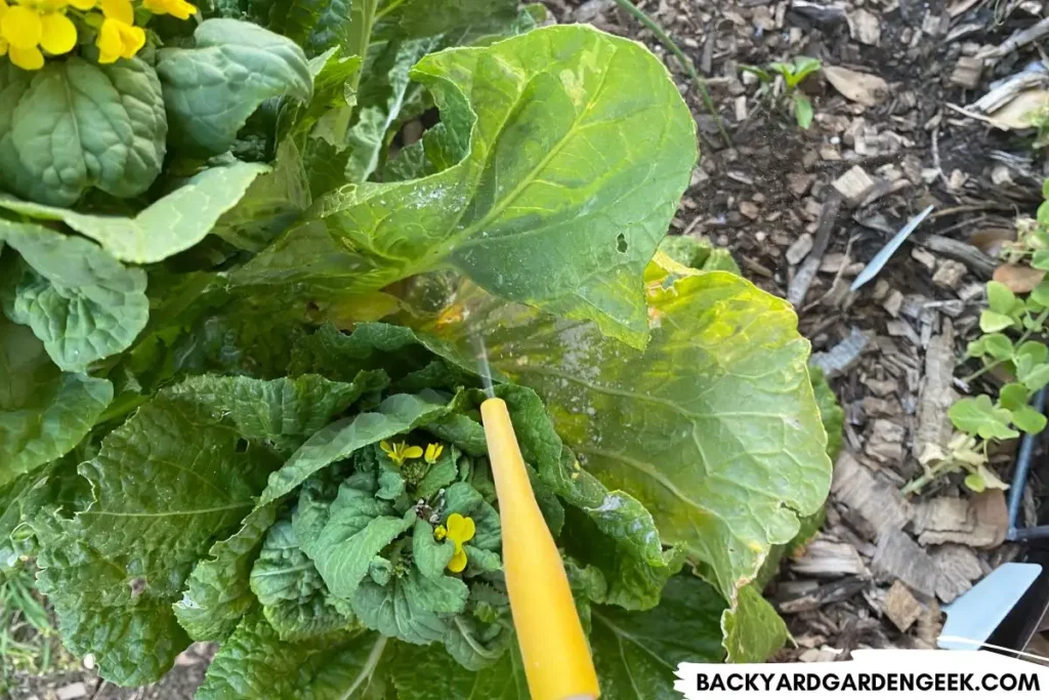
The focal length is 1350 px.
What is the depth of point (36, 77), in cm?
53.3
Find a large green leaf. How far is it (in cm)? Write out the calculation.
Pixel: (520, 183)
Endpoints: (234, 281), (690, 118)
Apparent size = sqrt((690 - 234)^2 + (281 - 118)^2) = 484 px
True size: about 21.5 cm
Depth = focal length * true size / apparent size = 1350 * 21.5 / 484 = 60.0 cm
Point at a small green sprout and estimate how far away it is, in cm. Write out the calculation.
Pixel: (791, 83)
Endpoints: (772, 63), (812, 116)
Apparent size = sqrt((812 - 772)^2 + (116 - 63)^2) = 66 px
True size: about 4.0 cm
Depth = focal length * true size / apparent size = 1350 * 4.0 / 66 = 81.8 cm
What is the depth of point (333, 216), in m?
0.602
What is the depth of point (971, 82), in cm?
82.3
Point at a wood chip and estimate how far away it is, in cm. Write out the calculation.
Pixel: (935, 392)
Endpoints: (922, 453), (947, 319)
Apparent size = sqrt((947 - 922)^2 + (453 - 319)^2) = 136 px
True size: about 8.1 cm
Depth = focal length * true size / apparent size = 1350 * 8.1 / 136 = 80.4 cm
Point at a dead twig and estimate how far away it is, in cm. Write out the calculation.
Pixel: (815, 251)
Endpoints: (793, 304), (838, 192)
Apparent size = sqrt((838 - 793)^2 + (304 - 192)^2) = 121 px
True size: about 7.3 cm
Depth = focal length * true size / apparent size = 1350 * 7.3 / 121 = 81.4 cm
